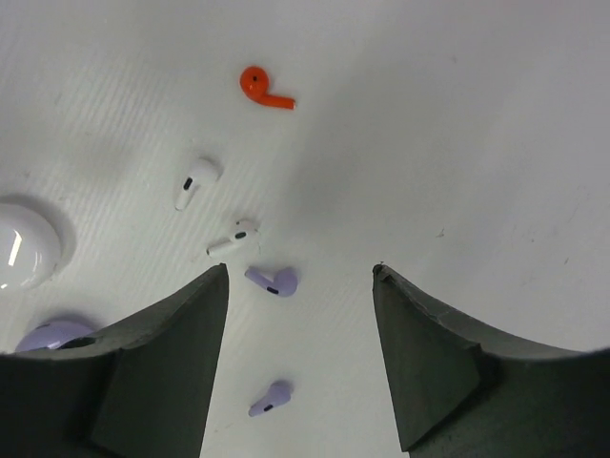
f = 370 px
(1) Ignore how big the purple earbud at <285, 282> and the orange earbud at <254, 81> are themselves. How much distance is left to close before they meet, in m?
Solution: 0.096 m
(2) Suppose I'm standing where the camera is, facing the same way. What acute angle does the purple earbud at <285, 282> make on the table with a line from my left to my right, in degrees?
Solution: 5°
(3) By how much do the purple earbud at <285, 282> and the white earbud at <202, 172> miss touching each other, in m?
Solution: 0.054 m
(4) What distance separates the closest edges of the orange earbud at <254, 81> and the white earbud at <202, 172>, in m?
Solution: 0.041 m
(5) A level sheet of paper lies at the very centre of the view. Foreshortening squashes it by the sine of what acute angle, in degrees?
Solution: 71°
